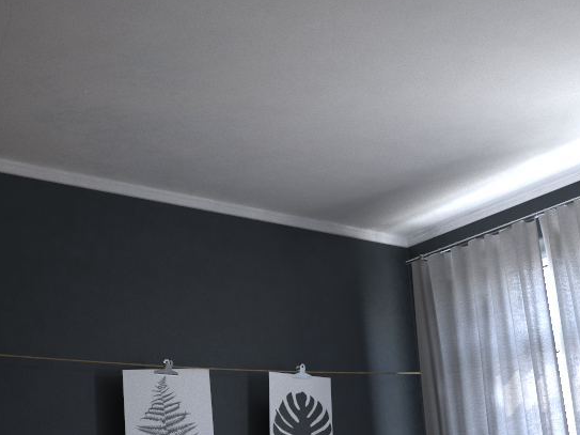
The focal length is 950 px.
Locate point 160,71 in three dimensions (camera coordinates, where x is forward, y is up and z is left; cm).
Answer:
(363, 56, 49)

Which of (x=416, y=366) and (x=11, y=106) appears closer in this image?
(x=11, y=106)

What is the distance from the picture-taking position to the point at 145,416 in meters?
4.32

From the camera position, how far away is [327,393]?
498cm

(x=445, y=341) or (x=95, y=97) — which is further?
(x=445, y=341)

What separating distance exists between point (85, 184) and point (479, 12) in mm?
2138

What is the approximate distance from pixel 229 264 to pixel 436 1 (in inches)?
84.4

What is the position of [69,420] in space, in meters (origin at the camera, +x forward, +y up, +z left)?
(4.20, -0.90, 0.97)

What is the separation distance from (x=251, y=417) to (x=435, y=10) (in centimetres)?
238

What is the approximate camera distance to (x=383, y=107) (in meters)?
4.05

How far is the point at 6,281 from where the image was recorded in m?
4.21

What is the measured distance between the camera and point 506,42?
3.57m

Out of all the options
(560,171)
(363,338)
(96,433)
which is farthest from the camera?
(363,338)

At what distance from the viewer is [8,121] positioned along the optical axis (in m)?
3.97

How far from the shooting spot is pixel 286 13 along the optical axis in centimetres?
329

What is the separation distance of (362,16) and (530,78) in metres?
0.91

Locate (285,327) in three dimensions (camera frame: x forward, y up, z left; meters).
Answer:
(5.08, -0.59, 0.02)

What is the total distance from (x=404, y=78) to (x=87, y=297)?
1.80 meters

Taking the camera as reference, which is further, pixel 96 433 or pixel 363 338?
pixel 363 338

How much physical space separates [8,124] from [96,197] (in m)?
0.72

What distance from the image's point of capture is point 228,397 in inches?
186

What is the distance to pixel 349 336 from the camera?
5.34m

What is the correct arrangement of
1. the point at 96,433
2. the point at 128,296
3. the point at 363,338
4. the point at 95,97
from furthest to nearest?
the point at 363,338
the point at 128,296
the point at 96,433
the point at 95,97
